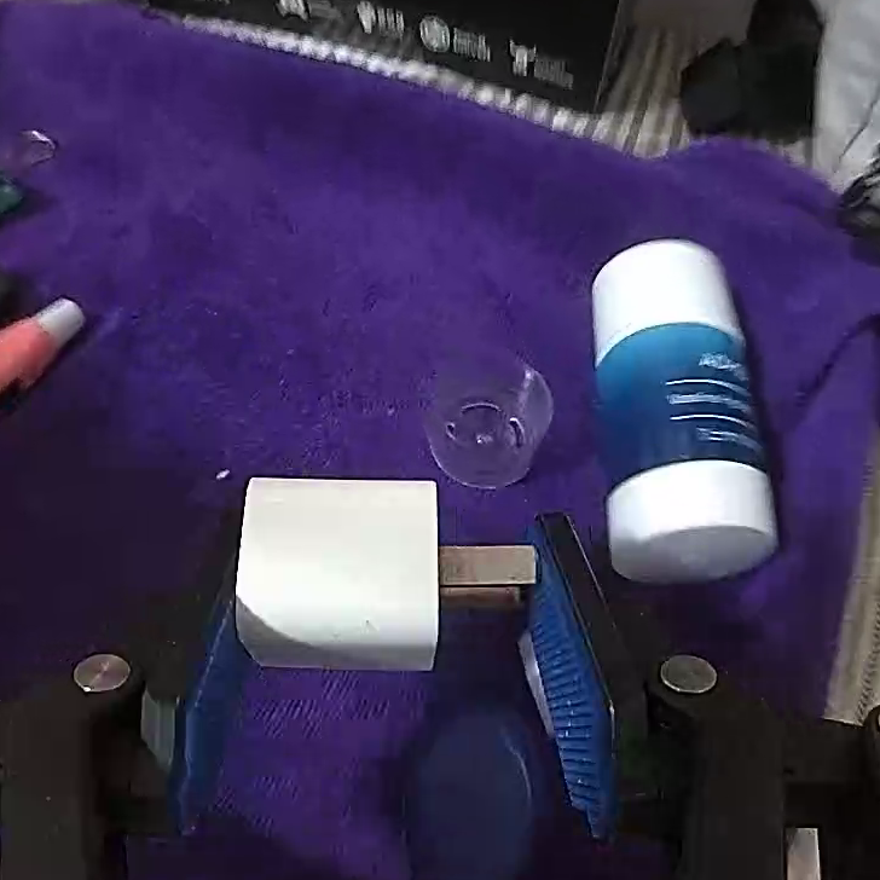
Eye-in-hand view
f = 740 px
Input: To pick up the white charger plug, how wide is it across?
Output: Approx. 0.029 meters
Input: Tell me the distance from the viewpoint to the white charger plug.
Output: Approx. 0.099 meters
